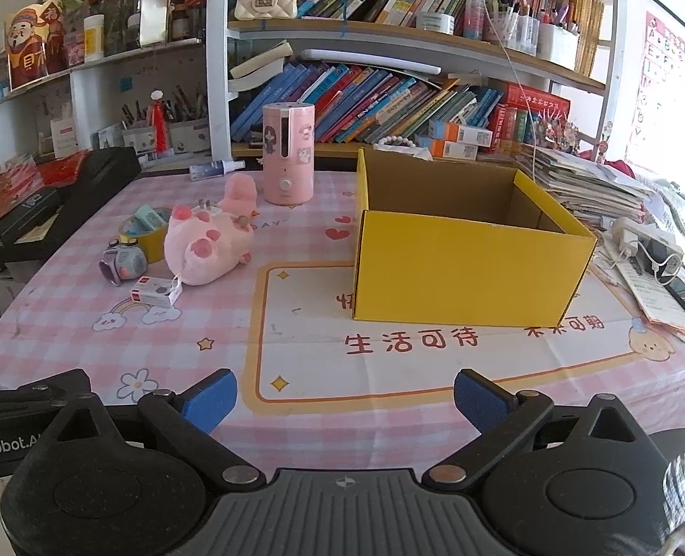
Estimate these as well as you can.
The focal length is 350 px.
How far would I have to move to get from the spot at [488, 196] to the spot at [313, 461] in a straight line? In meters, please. Just about 0.427 meters.
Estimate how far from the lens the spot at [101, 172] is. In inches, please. That's 23.3 inches.
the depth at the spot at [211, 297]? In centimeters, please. The spot at [211, 297] sits about 36.6 centimeters away.
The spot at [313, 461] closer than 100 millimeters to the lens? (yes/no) No
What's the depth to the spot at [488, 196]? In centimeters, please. 47.8 centimeters or so.
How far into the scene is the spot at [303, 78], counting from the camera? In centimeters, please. 69.6 centimeters from the camera.
